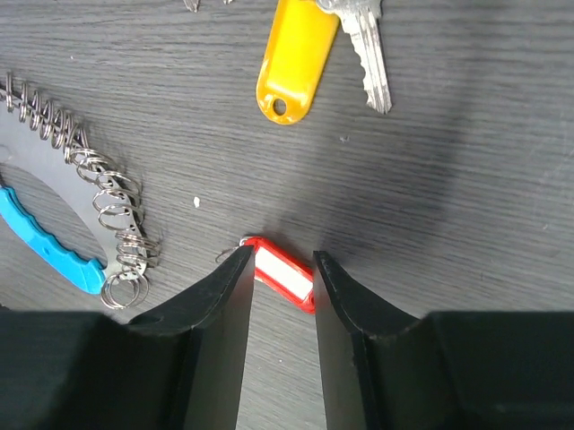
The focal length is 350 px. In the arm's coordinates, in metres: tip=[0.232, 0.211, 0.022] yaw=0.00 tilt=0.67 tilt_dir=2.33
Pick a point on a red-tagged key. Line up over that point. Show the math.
Red-tagged key: pixel (283, 276)
Where the gripper would land: (288, 251)
Offset right in the image ≈ -0.001 m
Offset up in the image ≈ -0.012 m
Image right, in the arm's axes = (cos(yaw), sin(yaw)) = (cos(0.00), sin(0.00)) = (1.000, 0.000)
Image up, in the arm's axes = (-sin(yaw), cos(yaw)) = (0.000, 1.000)
Move = offset right × image right + offset up × image up = -0.001 × (1.000, 0.000) + (-0.012) × (0.000, 1.000) = (-0.001, -0.012) m
New position = tip + move = (0.232, 0.211) + (-0.001, -0.012) = (0.231, 0.199) m
Distance to move = √((-0.001)² + (-0.012)²) = 0.012 m
Already lined up (within 0.02 m)? 0.012 < 0.02, so yes
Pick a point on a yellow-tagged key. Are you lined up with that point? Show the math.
Yellow-tagged key: pixel (293, 58)
Where the gripper would land: (288, 251)
Offset right in the image ≈ 0.003 m
Offset up in the image ≈ 0.077 m
Image right, in the arm's axes = (cos(yaw), sin(yaw)) = (cos(0.00), sin(0.00)) = (1.000, 0.000)
Image up, in the arm's axes = (-sin(yaw), cos(yaw)) = (0.000, 1.000)
Move = offset right × image right + offset up × image up = 0.003 × (1.000, 0.000) + 0.077 × (0.000, 1.000) = (0.003, 0.077) m
New position = tip + move = (0.232, 0.211) + (0.003, 0.077) = (0.235, 0.288) m
Distance to move = √(0.003² + 0.077²) = 0.077 m
Lined up (within 0.02 m)? 0.077 ≥ 0.02, so no
